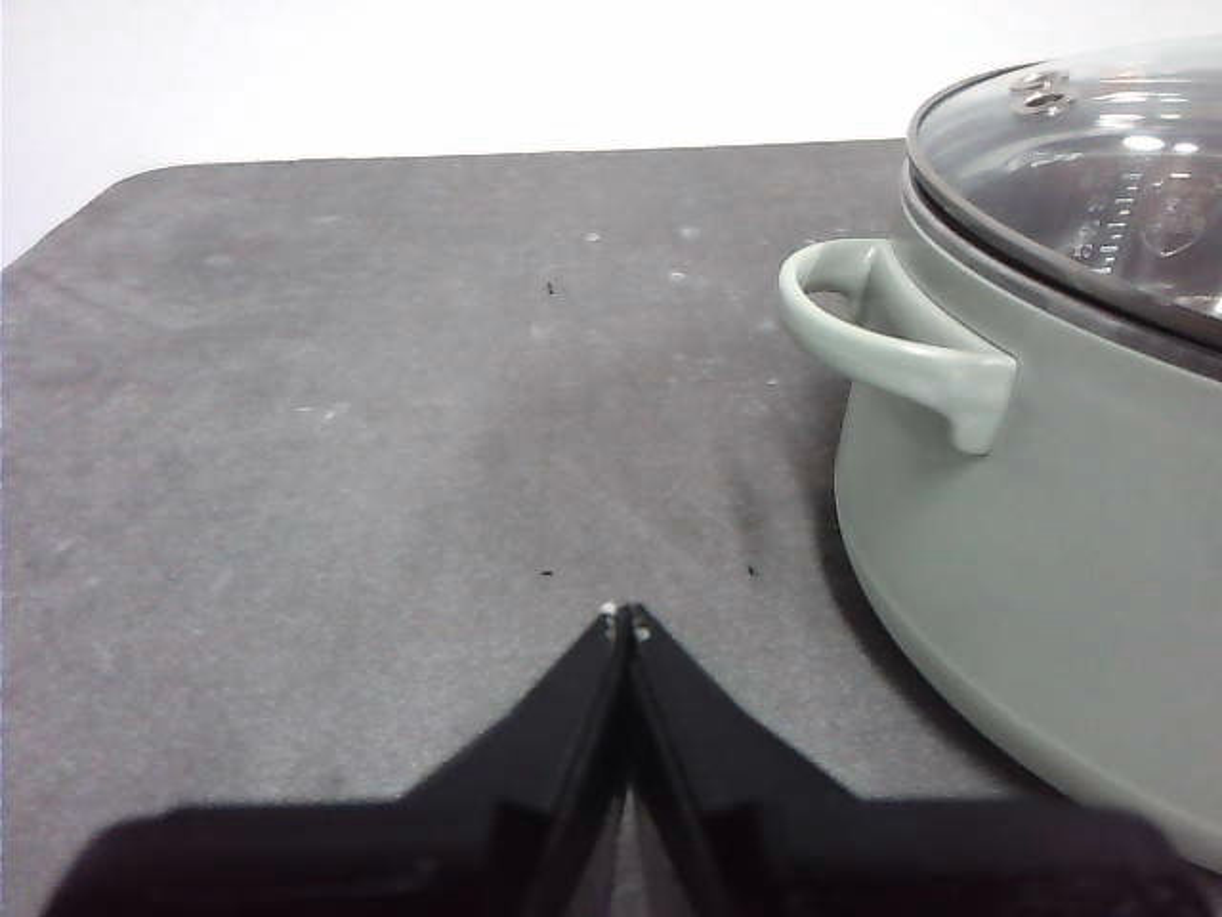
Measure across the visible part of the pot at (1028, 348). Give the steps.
Real size ≈ 19.6 cm
Edge pixels: (1000, 71), (1000, 746)
Size in the image = 746 - 71 = 675 px
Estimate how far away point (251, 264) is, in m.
0.543
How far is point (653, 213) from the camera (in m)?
0.607
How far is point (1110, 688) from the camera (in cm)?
18.9
